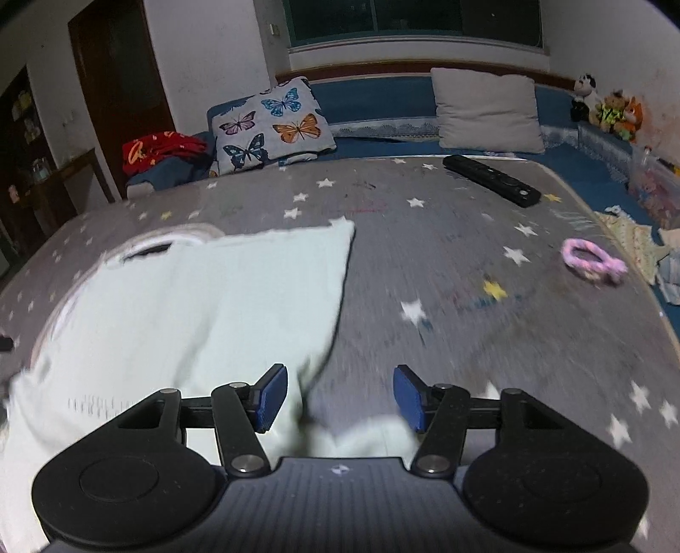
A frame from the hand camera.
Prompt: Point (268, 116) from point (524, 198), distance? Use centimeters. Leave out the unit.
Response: 150.5

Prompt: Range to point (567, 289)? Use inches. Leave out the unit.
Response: 9.2

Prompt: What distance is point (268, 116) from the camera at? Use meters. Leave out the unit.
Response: 1.443

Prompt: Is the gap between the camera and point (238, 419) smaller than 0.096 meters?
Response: Yes.

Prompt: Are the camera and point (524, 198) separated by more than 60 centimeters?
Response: No.

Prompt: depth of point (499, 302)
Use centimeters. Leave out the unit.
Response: 23.7

